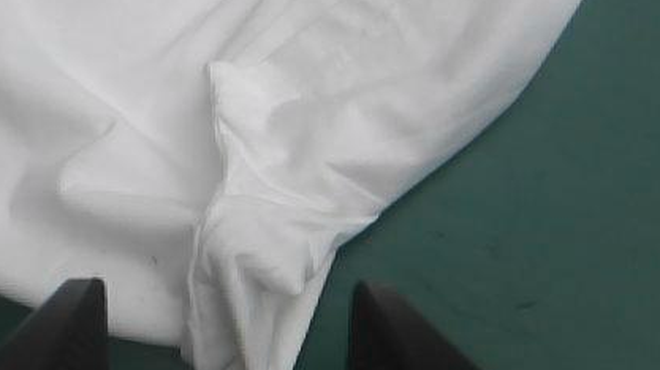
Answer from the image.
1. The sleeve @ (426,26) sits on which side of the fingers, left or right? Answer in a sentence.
Measured against the claw, the sleeve @ (426,26) lies right.
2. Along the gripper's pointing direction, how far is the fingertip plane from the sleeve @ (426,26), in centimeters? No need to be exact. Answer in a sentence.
Along the tool axis, the sleeve @ (426,26) sits beyond the tool tip by 21 cm.
